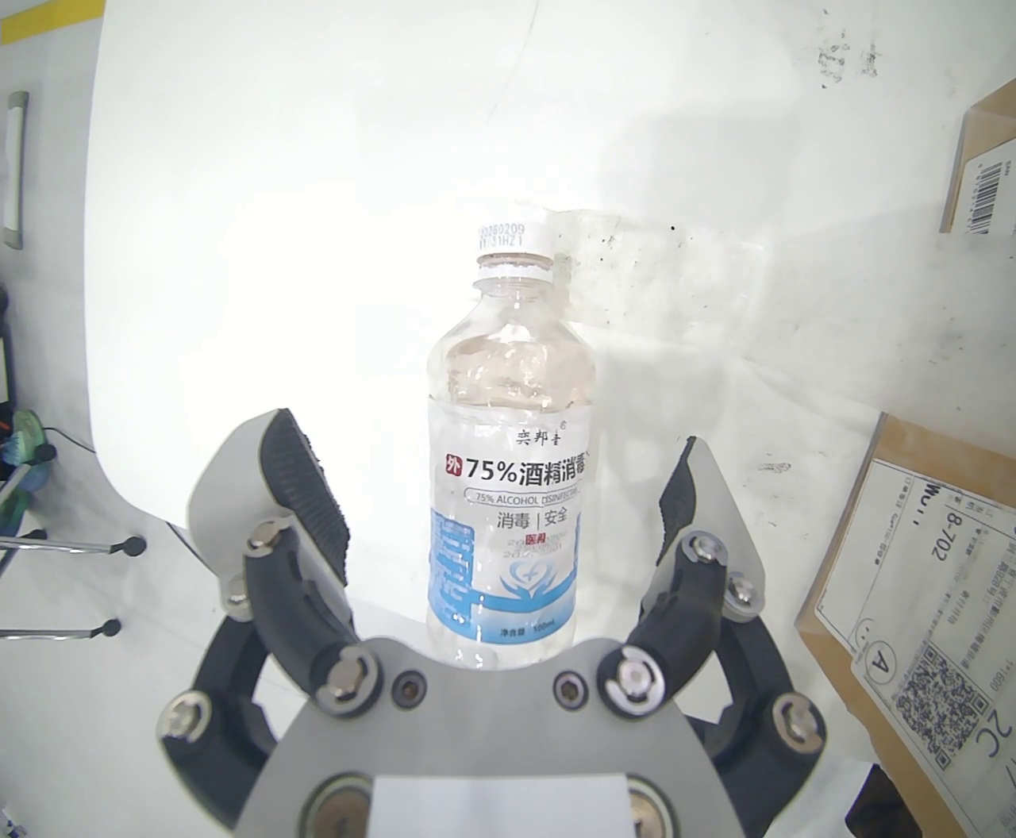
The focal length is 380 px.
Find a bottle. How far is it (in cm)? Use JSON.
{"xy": [509, 376], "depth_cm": 12.9}
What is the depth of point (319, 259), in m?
0.195
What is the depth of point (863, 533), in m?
0.146
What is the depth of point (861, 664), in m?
0.129
